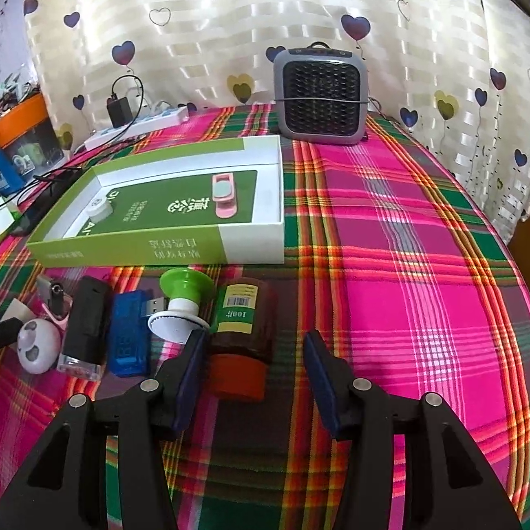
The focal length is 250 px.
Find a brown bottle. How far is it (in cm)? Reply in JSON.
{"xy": [246, 302], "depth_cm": 11.6}
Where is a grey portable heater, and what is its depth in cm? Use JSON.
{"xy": [321, 85], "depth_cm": 22.6}
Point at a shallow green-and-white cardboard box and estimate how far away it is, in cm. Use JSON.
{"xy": [204, 201], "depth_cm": 21.9}
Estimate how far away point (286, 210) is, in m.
0.20
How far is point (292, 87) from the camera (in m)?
0.24
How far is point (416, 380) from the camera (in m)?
0.10
